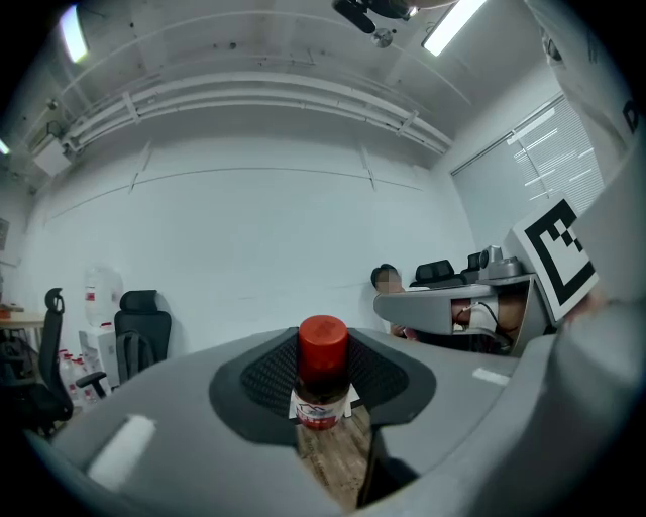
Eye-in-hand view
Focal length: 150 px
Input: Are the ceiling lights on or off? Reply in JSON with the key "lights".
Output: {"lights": "on"}
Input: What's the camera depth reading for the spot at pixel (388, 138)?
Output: 6.6ft
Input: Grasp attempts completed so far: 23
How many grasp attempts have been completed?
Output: 23 grasp attempts
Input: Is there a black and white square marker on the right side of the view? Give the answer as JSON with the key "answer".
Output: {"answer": "yes"}
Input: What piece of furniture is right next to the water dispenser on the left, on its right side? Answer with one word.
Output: Chair
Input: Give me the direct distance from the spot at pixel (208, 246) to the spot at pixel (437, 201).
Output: 9.5ft
